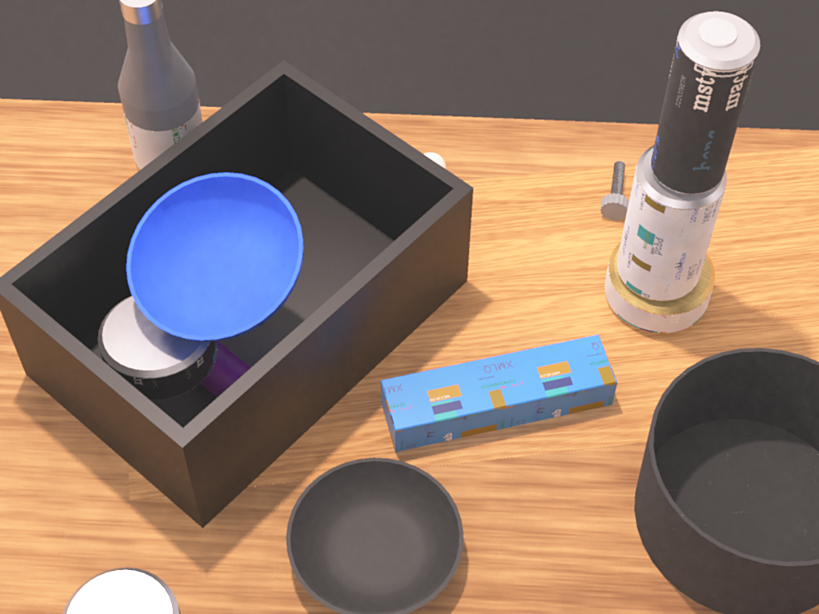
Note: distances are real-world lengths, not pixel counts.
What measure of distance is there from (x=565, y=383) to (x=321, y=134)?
287mm

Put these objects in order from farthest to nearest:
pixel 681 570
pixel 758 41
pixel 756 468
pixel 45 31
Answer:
1. pixel 45 31
2. pixel 756 468
3. pixel 681 570
4. pixel 758 41

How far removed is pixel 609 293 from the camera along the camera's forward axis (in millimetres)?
1153

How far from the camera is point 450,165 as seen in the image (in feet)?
4.101

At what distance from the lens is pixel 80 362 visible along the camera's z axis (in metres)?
0.990

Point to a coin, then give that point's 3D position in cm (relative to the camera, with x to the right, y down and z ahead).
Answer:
(717, 33), at (20.0, -17.8, 93.1)

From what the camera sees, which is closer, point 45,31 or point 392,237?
point 392,237

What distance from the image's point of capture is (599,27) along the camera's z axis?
2337 mm

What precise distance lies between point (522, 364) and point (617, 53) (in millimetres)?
1318

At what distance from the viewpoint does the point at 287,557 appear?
103.6 cm

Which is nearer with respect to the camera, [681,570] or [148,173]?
[681,570]

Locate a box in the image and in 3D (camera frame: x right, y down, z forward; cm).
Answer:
(497, 392), at (6.6, 6.5, 107.6)

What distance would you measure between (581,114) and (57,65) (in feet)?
2.731

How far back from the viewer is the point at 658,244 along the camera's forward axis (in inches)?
41.92

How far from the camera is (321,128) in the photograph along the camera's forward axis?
1.161 meters

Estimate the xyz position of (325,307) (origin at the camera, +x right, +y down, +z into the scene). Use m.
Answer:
(-0.060, 0.000, 1.016)

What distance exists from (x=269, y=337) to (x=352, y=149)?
0.165m

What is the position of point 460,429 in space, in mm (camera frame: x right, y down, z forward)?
(38, 93, 1081)

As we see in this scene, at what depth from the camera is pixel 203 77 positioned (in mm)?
2268
